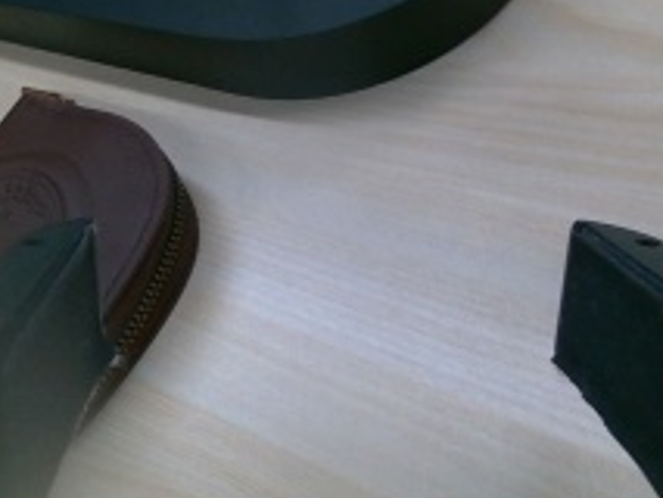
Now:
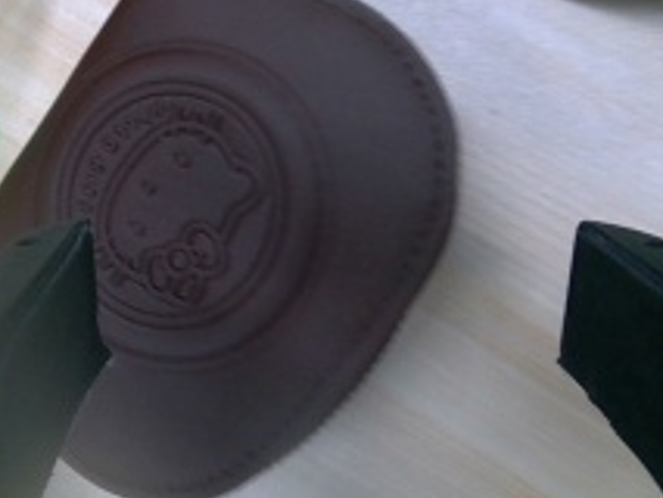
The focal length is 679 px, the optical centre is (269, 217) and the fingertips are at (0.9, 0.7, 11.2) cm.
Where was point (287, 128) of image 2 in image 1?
[70, 185]
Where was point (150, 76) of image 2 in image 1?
out of view
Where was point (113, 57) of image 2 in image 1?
out of view
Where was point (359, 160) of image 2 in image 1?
[108, 194]
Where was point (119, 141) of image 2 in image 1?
out of view
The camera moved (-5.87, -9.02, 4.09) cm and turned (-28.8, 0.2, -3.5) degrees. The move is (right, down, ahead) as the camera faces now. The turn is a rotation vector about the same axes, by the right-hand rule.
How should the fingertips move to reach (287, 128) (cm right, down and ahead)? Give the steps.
Match in image 1: (70, 185)
Lens distortion: small
Without the rotation = (70, 185) rotated by (28.8, -0.2, 3.5) degrees = (46, -215)
Disparity in y = -215 - 128 = -343 px
Pixels from centre = -215 - 217 = -432 px
Depth = (focal length * move down - pixels from centre * move ahead) / disparity = (679 * (-9.02) - (-432) * 4.09) / (-343) = (-6124.58 - (-1766.88)) / (-343) = -4357.7 / (-343) = 12.7 cm
Right of the camera = (x - centre x) * depth / focal length = (287 - 269) * 12.7 / 679 = 0.3 cm
Down from the camera = (y - centre y) * depth / focal length = (128 - 217) * 12.7 / 679 = -1.7 cm
From the fingertips = (right, down, depth) - fingertips = (0.3, -1.7, 12.7) - (0.9, 0.7, 11.2) = (-0.6, -2.4, 1.5) cm
Between the fingers? no
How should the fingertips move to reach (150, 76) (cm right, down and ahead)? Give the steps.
Match in image 1: out of view, so can't triangulate
Depth by eye ~ 13.6 cm
Right of the camera = (x - centre x) * depth / focal length = (150 - 269) * 13.6 / 679 = -2.4 cm
Down from the camera = (y - centre y) * depth / focal length = (76 - 217) * 13.6 / 679 = -2.8 cm
From the fingertips = (right, down, depth) - fingertips = (-2.4, -2.8, 13.6) - (0.9, 0.7, 11.2) = (-3.3, -3.5, 2.4) cm
Between the fingers? no
